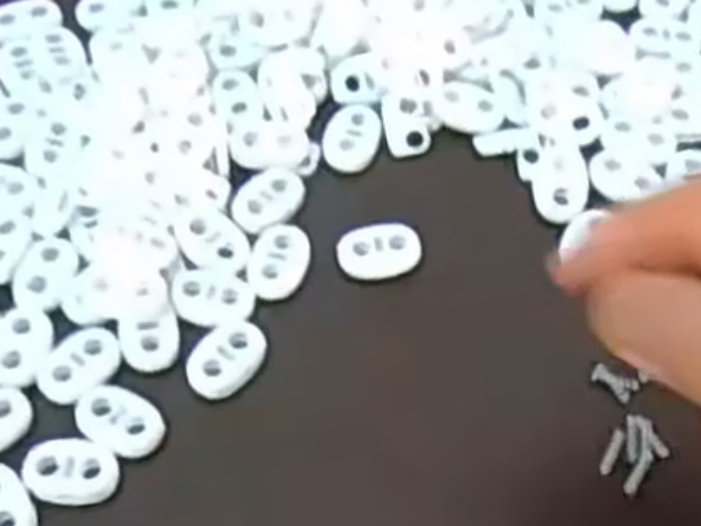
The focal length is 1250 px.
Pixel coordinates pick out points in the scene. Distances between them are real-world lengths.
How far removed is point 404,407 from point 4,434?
0.10 meters

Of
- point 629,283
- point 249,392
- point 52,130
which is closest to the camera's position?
point 629,283

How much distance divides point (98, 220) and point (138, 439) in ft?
0.21

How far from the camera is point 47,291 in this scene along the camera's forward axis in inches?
13.03

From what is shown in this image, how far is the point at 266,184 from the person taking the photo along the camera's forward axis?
351 millimetres

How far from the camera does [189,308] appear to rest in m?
0.33

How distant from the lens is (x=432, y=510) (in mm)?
330

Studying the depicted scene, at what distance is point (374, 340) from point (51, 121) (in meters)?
0.11

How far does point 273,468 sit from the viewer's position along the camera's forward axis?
0.32m

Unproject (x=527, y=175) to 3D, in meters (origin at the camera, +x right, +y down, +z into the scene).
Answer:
(0.050, -0.025, 0.356)

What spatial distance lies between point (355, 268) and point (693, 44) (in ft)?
0.44

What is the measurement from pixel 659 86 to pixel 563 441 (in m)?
0.11

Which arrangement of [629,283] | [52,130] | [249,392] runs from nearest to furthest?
[629,283]
[249,392]
[52,130]

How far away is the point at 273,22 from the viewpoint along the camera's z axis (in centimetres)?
37.4

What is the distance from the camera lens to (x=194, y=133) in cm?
35.6

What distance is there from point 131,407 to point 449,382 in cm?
8.5

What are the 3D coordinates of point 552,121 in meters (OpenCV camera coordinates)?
(0.059, -0.041, 0.364)

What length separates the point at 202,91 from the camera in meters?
0.37

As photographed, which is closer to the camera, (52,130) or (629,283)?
(629,283)

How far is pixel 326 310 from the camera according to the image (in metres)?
0.34

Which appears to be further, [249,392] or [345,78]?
[345,78]

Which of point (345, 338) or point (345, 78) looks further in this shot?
point (345, 78)

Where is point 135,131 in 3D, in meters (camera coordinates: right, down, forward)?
(-0.061, -0.037, 0.356)
